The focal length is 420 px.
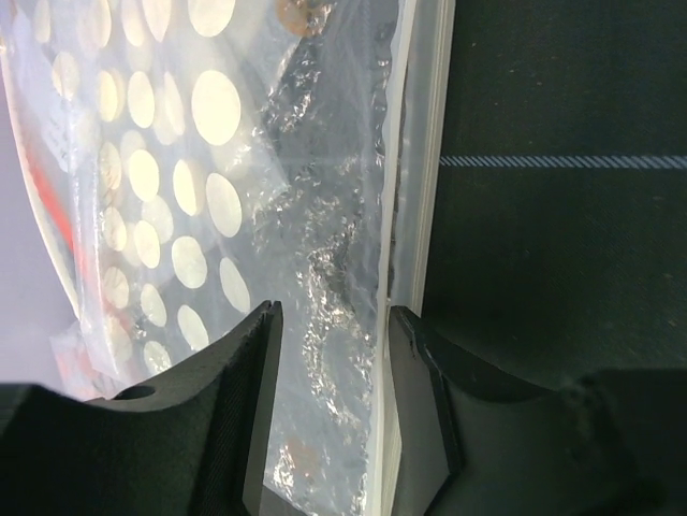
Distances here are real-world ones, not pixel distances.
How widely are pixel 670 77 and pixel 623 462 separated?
0.311 ft

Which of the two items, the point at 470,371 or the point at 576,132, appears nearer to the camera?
the point at 470,371

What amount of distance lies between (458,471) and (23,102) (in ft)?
1.302

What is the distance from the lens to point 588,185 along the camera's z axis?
10.6 centimetres

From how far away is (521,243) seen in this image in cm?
12.1

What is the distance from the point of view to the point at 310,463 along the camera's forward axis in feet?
0.680

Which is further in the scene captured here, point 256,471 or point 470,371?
point 256,471

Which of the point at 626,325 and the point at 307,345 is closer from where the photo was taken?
the point at 626,325

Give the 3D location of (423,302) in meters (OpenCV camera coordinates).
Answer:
(0.027, 0.015, 0.147)

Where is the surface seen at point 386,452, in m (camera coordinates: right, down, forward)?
(0.017, 0.078, 0.172)

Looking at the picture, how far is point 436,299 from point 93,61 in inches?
9.84

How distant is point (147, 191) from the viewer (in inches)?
9.61

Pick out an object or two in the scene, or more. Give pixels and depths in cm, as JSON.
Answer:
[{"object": "zipper", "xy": [430, 129], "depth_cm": 12.8}, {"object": "zip-top bag", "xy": [183, 194], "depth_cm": 22.2}]

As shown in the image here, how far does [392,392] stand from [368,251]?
0.184 ft

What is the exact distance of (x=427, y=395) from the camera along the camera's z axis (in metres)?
0.090

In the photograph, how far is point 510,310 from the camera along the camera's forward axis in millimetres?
127

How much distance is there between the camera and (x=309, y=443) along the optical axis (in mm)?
204

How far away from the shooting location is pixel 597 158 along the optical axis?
0.341 feet
